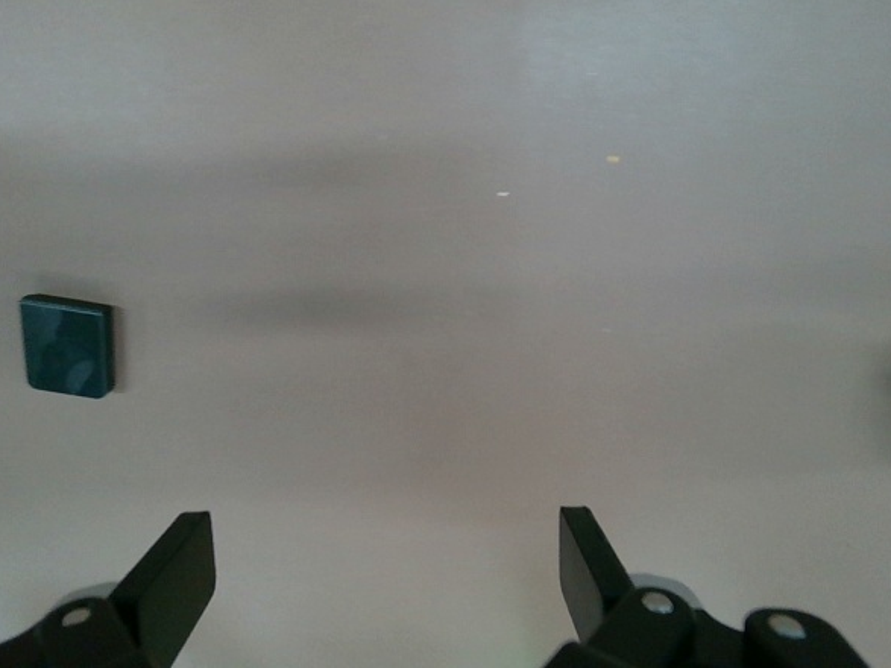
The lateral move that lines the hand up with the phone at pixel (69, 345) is 0.286 m to the left.
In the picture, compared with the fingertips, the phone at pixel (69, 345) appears higher.
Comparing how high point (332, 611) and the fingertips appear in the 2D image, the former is lower.
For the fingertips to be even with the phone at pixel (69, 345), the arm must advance 0.330 m.
